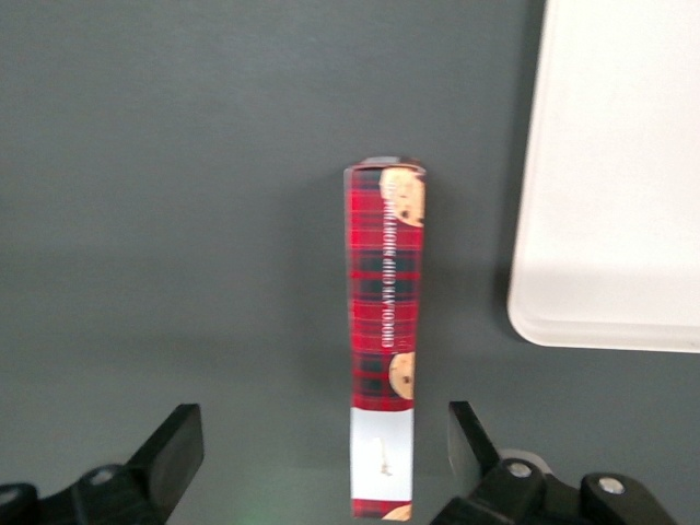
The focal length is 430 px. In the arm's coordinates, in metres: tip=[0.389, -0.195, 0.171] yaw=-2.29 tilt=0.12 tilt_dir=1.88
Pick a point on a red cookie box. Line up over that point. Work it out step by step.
Red cookie box: at (386, 327)
Where the gripper would land: (349, 277)
Gap right in the picture ≈ 0.027 m
Gap up in the picture ≈ -0.003 m
Picture right, in the arm's axes = (cos(yaw), sin(yaw)) = (cos(-2.29), sin(-2.29)) = (-0.659, -0.752)
Picture up, in the arm's axes = (-sin(yaw), cos(yaw)) = (0.752, -0.659)
Move = gap right × picture right + gap up × picture up = 0.027 × (-0.659, -0.752) + (-0.003) × (0.752, -0.659) = (-0.020, -0.018) m
Target = tip + move = (0.389, -0.195) + (-0.020, -0.018) = (0.369, -0.213) m
Length of the move = √((-0.020)² + (-0.018)²) = 0.027 m
Lined up already (within 0.02 m)? 0.027 ≥ 0.02, so no
